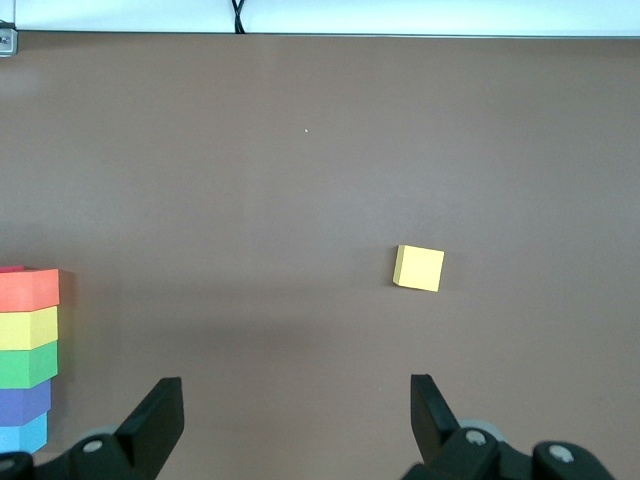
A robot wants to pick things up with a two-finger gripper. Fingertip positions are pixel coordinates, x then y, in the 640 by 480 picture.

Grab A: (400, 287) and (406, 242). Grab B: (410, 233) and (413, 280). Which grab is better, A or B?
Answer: A

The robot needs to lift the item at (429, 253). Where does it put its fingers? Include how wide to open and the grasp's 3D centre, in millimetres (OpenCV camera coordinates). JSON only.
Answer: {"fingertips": [[406, 291], [423, 243]], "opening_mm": 81, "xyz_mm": [148, 41, 616]}

